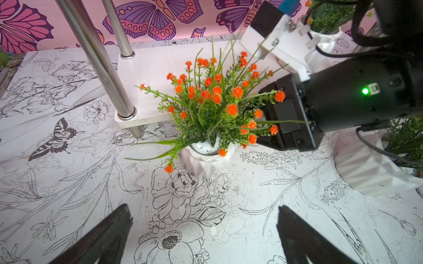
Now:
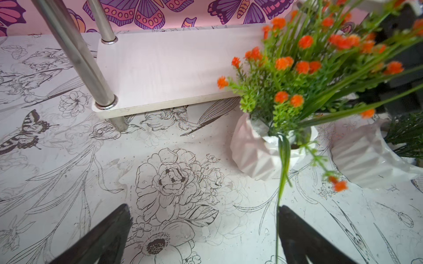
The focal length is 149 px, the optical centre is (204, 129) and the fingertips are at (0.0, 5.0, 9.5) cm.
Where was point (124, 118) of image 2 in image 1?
[141, 126]
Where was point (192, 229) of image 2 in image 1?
[202, 228]
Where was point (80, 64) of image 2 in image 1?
[109, 84]
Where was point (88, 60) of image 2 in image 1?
[114, 79]
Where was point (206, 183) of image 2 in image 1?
[214, 187]
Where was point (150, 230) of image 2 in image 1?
[164, 228]
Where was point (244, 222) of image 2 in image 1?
[249, 223]
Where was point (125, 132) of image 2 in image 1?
[141, 138]
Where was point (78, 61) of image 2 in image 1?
[107, 82]
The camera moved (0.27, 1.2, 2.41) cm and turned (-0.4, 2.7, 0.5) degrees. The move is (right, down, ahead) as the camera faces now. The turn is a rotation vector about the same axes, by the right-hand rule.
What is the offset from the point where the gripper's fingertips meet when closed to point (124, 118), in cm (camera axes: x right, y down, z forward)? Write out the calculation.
Match in image 1: (141, 126)
Lens distortion: small
Without the rotation = (141, 126) rotated by (0.4, -2.7, -0.5) degrees = (133, 125)
Shift in x = 133 - 124 = 9 px, too small to triangulate
Depth by eye ≈ 26.7 cm
Right of the camera = (x - centre x) * depth / focal length = (124 - 204) * 26.7 / 149 = -14.3 cm
Down from the camera = (y - centre y) * depth / focal length = (118 - 129) * 26.7 / 149 = -2.0 cm
Offset = (right, down, depth) - fingertips = (-14.3, -2.0, 26.7) - (0.0, 5.0, 9.5) = (-14.3, -7.0, 17.2) cm
If I closed now, would that point be between the fingertips? no
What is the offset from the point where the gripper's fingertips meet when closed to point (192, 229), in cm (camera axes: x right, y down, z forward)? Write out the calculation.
Match in image 1: (202, 228)
Lens distortion: small
Without the rotation = (202, 228) rotated by (0.4, -2.7, -0.5) degrees = (196, 227)
Shift in x = 196 - 192 = 4 px, too small to triangulate
Depth by eye ≈ 20.7 cm
Right of the camera ≈ -1.6 cm
Down from the camera ≈ 13.1 cm
Offset = (right, down, depth) - fingertips = (-1.6, 13.1, 20.7) - (0.0, 5.0, 9.5) = (-1.6, 8.1, 11.2) cm
If I closed now, would that point be between the fingertips? no
